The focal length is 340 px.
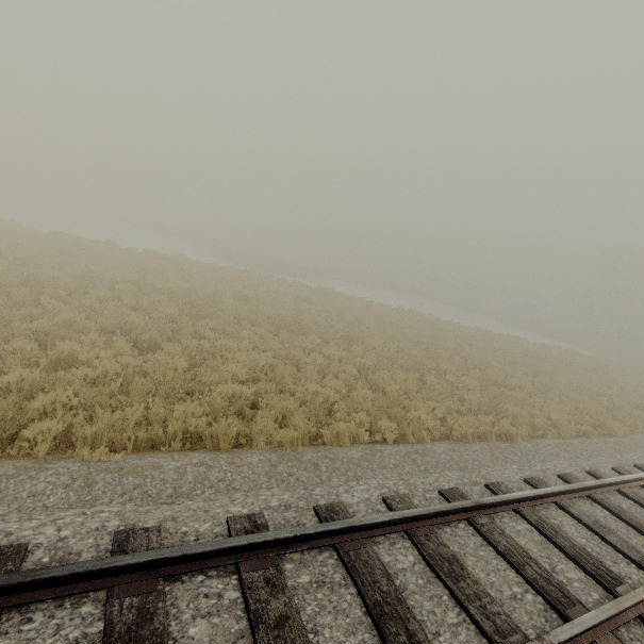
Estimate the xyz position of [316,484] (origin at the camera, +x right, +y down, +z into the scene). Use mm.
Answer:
(-80, 2337, 4939)

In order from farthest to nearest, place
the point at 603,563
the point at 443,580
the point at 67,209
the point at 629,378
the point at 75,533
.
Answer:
1. the point at 67,209
2. the point at 629,378
3. the point at 603,563
4. the point at 443,580
5. the point at 75,533

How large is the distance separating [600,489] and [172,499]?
757 centimetres

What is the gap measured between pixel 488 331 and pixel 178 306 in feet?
87.2

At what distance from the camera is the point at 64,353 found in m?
7.04

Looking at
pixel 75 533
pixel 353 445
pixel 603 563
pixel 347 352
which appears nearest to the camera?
pixel 75 533

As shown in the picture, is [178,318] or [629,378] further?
[629,378]

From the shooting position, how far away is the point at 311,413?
289 inches

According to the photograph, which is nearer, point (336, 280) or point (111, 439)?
point (111, 439)

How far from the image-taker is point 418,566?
389 cm

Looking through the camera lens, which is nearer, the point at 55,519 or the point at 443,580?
the point at 55,519

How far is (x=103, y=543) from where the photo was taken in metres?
3.19

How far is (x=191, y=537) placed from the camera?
3487 millimetres

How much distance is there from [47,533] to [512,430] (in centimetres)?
906

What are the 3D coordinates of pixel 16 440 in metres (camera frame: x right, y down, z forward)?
(-4.29, 1.66, 4.73)

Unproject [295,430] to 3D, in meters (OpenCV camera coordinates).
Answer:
(-0.53, 2.15, 6.80)

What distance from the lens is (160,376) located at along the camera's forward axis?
6657mm

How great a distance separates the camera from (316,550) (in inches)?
147

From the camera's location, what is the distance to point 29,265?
521 inches
